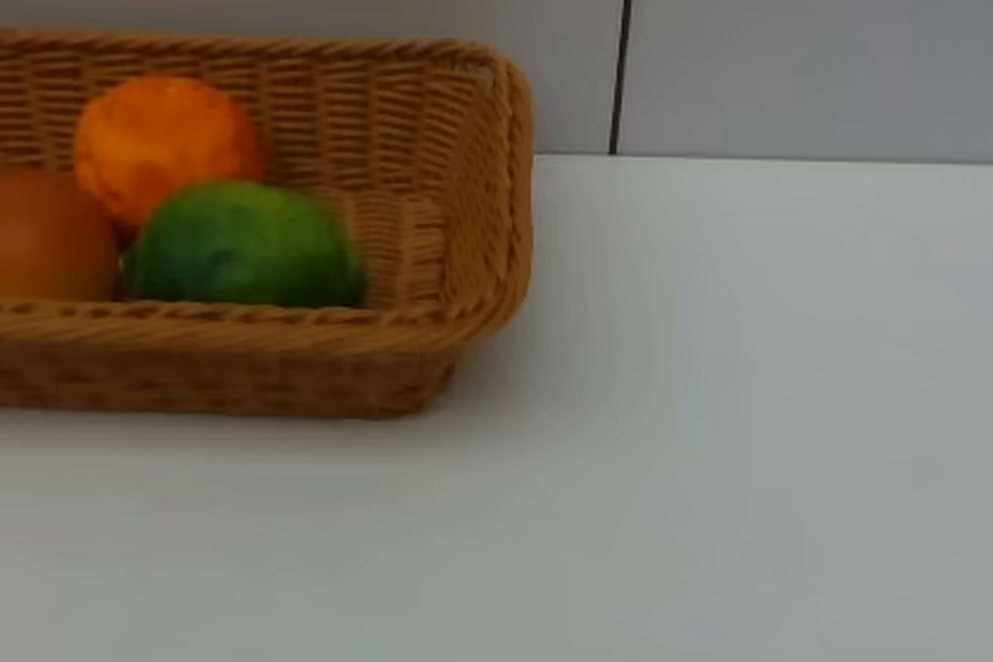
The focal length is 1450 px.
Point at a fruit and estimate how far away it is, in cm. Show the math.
Pixel: (234, 244)
Endpoints: (140, 238), (356, 249)
Apparent size = sqrt((356 - 140)^2 + (249 - 238)^2) = 216 px
Physical size: about 7.9 cm
Depth = focal length * physical size / apparent size = 1450 * 7.9 / 216 = 53.0 cm
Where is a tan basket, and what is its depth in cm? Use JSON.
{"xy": [403, 132], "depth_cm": 63.4}
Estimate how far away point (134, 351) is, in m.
0.506
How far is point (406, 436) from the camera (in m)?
0.550
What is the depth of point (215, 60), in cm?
61.3
